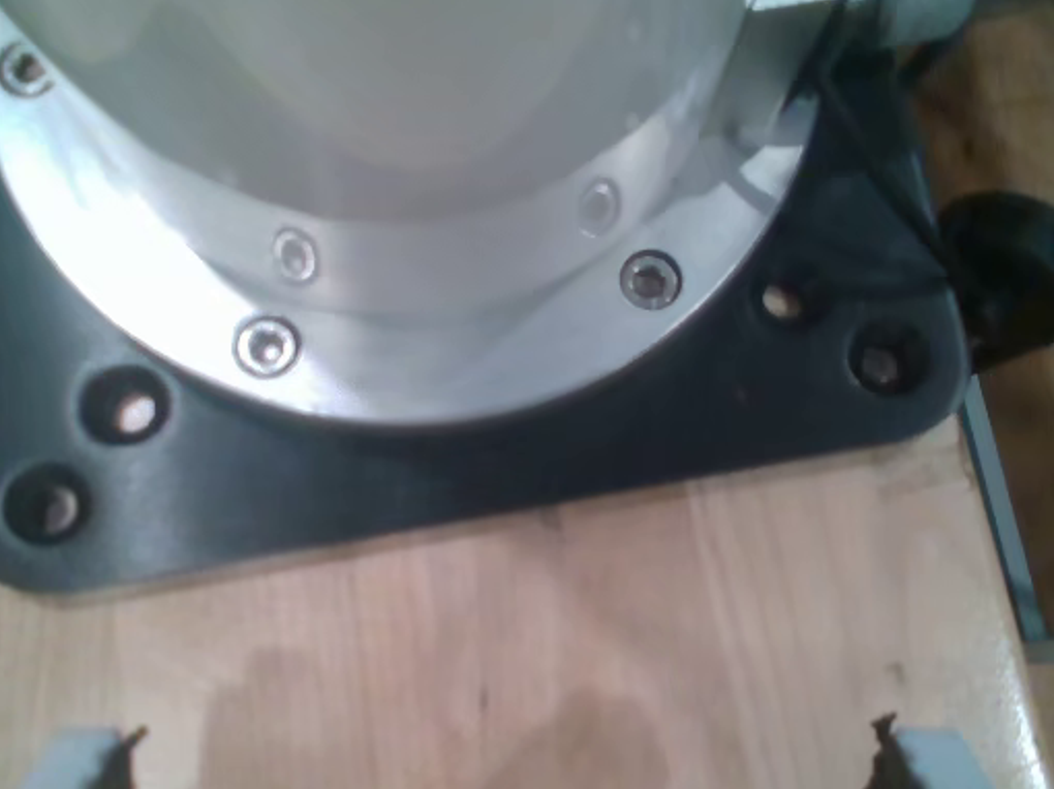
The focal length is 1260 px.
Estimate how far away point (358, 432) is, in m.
0.179
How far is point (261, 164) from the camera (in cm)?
13.1
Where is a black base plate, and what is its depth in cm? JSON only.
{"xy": [236, 482], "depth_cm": 17.9}
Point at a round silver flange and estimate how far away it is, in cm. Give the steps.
Position in the image: (466, 317)
Opposite edges: (9, 186), (726, 281)
Size in the image = √((726 - 9)² + (281 - 186)²) = 723 px
Actual size ≈ 10.0 cm
Depth = focal length · actual size / size in the image = 1260 · 10.0 / 723 = 17.4 cm
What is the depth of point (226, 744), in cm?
17.7
